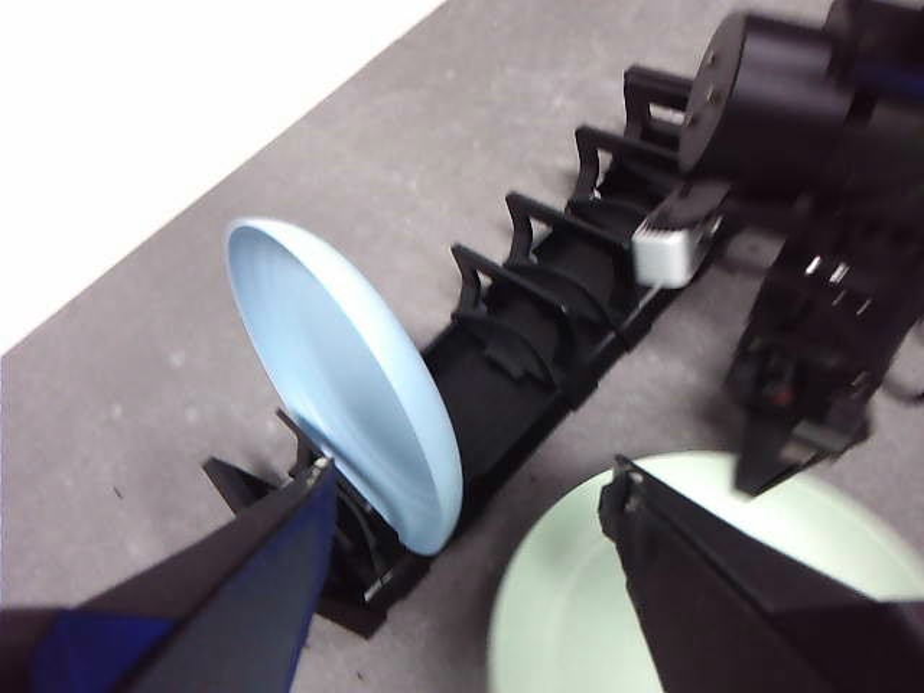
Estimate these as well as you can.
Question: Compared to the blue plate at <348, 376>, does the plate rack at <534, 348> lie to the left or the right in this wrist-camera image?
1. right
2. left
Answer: 1. right

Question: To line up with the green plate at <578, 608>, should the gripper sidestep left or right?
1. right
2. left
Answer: 1. right

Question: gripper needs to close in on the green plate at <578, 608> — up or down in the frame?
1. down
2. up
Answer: 1. down

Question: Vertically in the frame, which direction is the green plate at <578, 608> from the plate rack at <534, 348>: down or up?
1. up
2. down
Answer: 2. down

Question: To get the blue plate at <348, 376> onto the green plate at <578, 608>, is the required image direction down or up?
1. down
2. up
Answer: 1. down

